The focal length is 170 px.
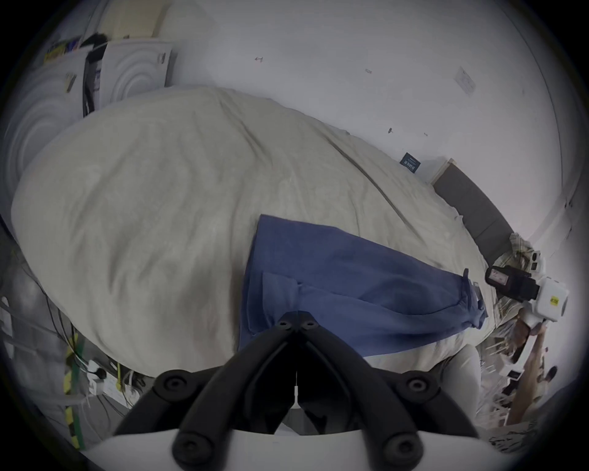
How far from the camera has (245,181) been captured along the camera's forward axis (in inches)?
9.79

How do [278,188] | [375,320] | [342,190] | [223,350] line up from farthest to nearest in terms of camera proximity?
[342,190]
[278,188]
[375,320]
[223,350]

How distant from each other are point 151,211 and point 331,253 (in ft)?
0.748

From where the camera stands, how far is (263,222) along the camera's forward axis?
8.30 inches

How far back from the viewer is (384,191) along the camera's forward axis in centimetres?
46.8

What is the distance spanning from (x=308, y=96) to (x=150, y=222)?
1.130 metres

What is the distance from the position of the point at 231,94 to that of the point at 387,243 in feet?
3.033

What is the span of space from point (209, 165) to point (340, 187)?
0.859 ft

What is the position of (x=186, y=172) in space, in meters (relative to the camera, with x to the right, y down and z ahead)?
(-0.159, -0.094, 0.215)

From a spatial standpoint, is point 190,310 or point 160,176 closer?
point 190,310

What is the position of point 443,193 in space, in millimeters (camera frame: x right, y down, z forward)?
(1117, -322, 983)

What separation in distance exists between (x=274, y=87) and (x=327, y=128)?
49.5 centimetres

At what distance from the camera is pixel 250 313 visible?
0.468ft

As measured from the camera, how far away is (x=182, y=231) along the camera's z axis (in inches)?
6.50

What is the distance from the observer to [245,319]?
140 mm

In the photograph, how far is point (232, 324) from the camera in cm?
13.7

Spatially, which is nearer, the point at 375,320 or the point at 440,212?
the point at 375,320

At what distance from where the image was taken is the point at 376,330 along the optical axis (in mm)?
174

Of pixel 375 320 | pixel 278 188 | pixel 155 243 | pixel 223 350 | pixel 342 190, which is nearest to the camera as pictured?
pixel 223 350

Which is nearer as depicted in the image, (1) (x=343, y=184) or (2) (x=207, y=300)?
(2) (x=207, y=300)

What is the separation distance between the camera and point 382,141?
1027mm

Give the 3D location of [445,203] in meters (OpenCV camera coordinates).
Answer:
(1.051, -0.229, 0.910)

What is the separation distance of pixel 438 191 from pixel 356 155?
0.982m
